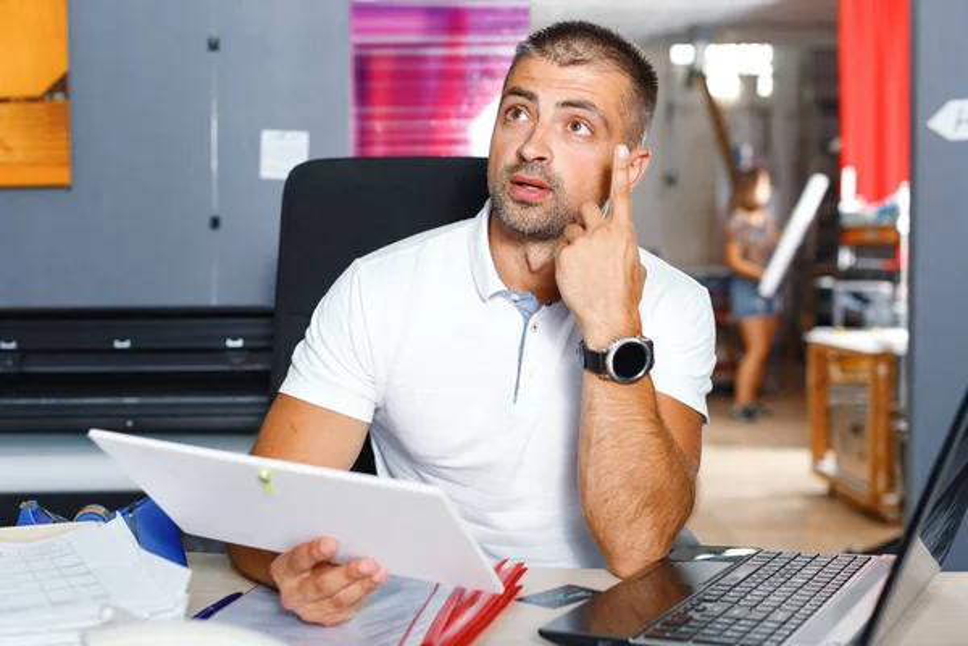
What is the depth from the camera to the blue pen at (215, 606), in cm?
99.1
